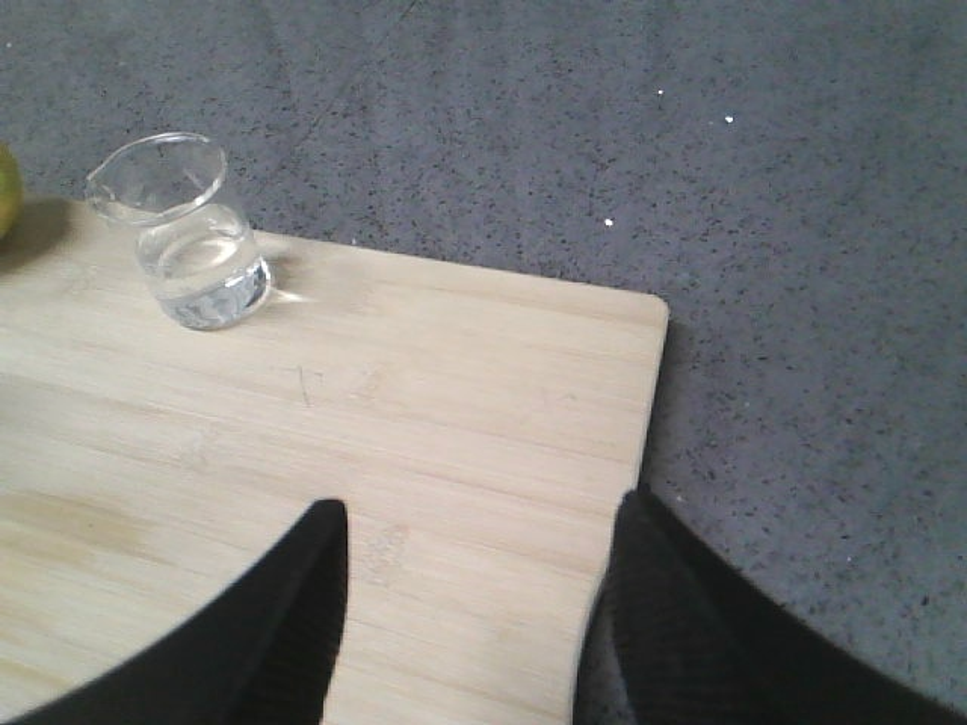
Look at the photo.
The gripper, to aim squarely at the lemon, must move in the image up.
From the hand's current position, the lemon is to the left.
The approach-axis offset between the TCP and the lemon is 22.2 cm.
